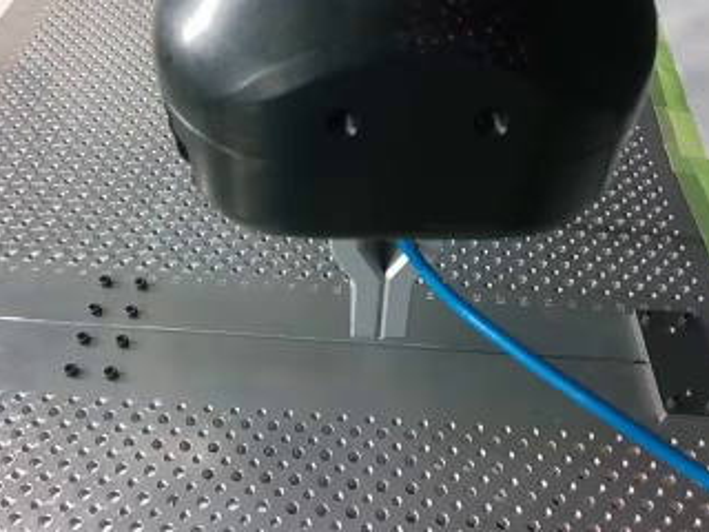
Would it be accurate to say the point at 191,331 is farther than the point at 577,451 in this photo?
Yes

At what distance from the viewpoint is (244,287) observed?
57.4 centimetres

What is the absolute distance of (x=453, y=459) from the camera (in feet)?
1.566

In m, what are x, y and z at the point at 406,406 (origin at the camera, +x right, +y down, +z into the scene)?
(0.039, 0.106, 0.504)

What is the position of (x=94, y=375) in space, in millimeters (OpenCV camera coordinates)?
(-199, 84, 507)

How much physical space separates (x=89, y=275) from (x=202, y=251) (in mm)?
98

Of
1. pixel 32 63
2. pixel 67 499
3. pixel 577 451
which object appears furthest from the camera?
pixel 32 63

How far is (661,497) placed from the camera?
46.9cm

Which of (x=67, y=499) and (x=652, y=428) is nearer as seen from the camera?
(x=67, y=499)

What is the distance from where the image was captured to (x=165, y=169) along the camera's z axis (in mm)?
671

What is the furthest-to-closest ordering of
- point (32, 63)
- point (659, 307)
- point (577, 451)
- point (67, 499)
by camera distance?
point (32, 63), point (659, 307), point (577, 451), point (67, 499)

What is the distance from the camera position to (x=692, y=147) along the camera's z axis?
0.734 metres

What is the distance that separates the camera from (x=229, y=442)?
476 mm

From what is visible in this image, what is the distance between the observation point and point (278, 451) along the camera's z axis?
0.473 m

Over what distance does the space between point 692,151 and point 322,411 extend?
0.501 m

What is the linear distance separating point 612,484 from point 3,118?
0.679 m

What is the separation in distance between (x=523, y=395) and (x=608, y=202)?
0.250m

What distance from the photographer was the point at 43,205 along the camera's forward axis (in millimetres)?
630

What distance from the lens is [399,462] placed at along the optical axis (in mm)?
473

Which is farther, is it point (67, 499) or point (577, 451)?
point (577, 451)

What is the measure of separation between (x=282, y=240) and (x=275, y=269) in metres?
0.037

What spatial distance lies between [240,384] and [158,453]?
7.8 cm

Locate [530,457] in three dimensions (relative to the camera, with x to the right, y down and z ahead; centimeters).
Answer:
(12.5, 13.7, 48.2)
